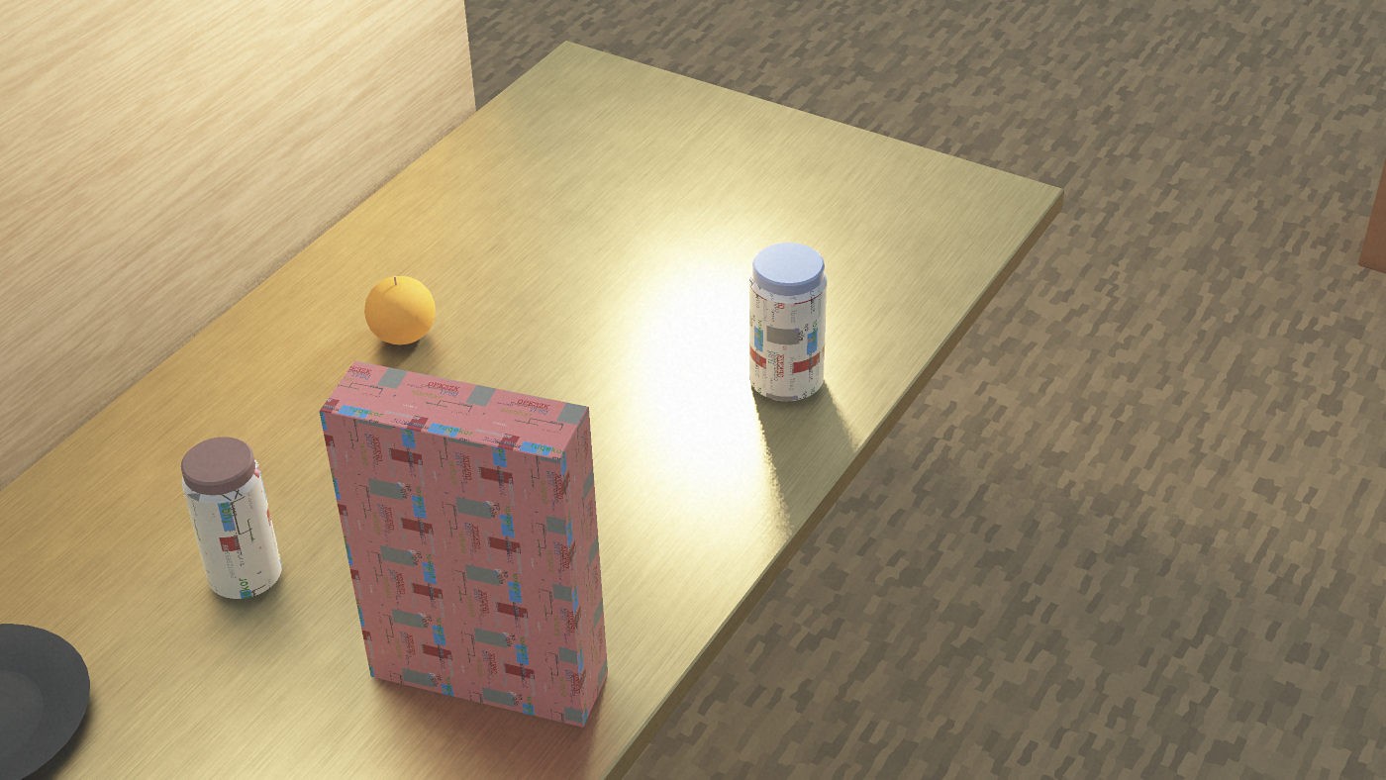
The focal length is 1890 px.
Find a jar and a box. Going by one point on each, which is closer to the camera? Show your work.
Jar: pixel (787, 322), depth ≈ 176.6 cm
Box: pixel (470, 538), depth ≈ 142.7 cm
Comparison: 142.7 < 176.6
Answer: box
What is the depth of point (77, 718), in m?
1.531
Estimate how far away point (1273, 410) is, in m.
3.147
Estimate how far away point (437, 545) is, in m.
1.445
